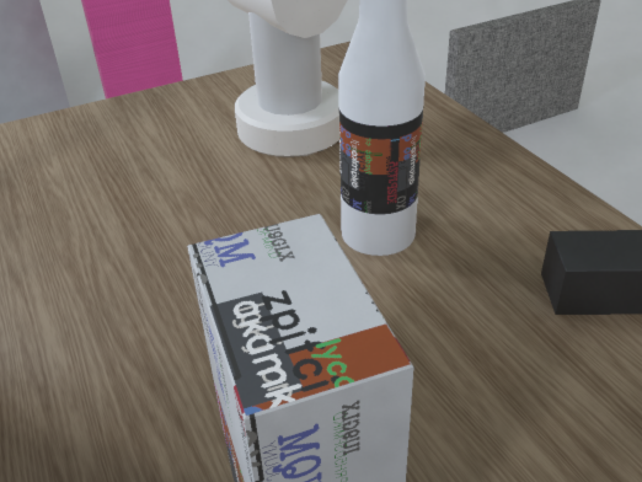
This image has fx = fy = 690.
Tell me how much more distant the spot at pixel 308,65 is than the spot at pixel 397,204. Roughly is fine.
about 12 cm

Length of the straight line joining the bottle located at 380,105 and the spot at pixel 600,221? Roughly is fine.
about 23 cm

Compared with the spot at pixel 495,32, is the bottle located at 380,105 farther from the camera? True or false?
false

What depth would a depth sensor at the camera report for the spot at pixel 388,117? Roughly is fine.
about 46 cm

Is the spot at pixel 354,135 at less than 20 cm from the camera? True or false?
false

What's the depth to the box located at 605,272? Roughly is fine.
about 45 cm

